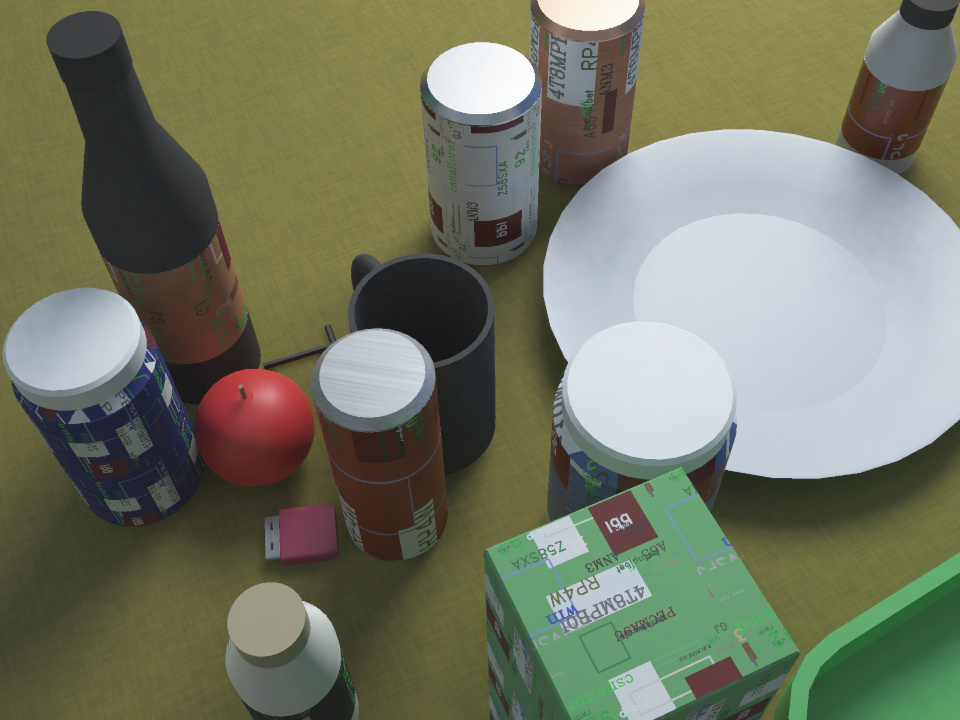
Question: Where along the depth axis is the can at <482, 151>, counting from the camera?
A: 102.2 cm B: 58.9 cm
Answer: B

Question: For the surface at <624, 33> and the surface at <361, 28>, which is farther from the camera?
A: the surface at <361, 28> B: the surface at <624, 33>
Answer: A

Question: Give me the depth of the surface at <734, 281>.
A: 164.1 cm B: 65.6 cm C: 103.8 cm D: 41.5 cm
Answer: B

Question: Quick one: depth of the hex key at <304, 353>?
A: 147.5 cm B: 96.5 cm C: 225.3 cm D: 63.2 cm
Answer: D

Question: dist the can at <482, 151> to the surface at <734, 281>?
A: 10.5 cm B: 17.8 cm C: 3.6 cm D: 6.2 cm
Answer: B

Question: The surface at <78, 307> vs the bottle at <901, 83>: is the first one nearer the camera?
A: Yes B: No
Answer: A

Question: Out of the surface at <838, 474> and the surface at <159, 79>, which is closer in?
A: the surface at <159, 79> B: the surface at <838, 474>
Answer: B

